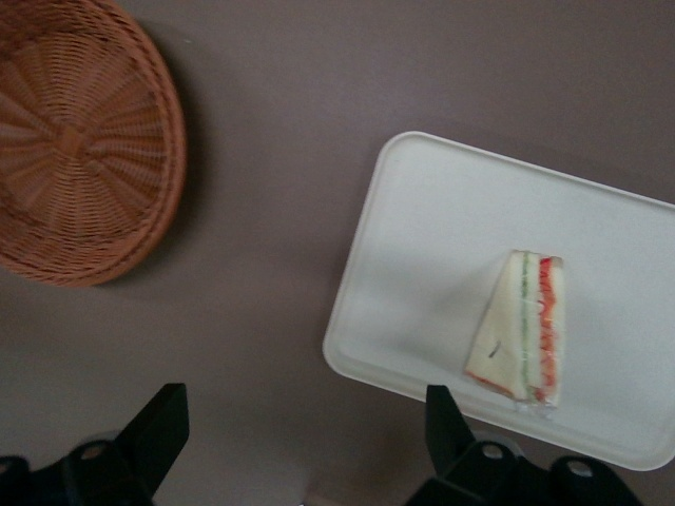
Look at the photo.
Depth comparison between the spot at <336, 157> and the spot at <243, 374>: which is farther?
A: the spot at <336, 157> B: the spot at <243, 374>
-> B
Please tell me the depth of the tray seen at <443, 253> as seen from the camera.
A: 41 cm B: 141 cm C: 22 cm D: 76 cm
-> A
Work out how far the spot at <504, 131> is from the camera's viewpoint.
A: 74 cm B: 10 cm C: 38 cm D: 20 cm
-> C
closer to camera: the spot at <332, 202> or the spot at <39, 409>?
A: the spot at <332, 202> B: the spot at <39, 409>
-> A
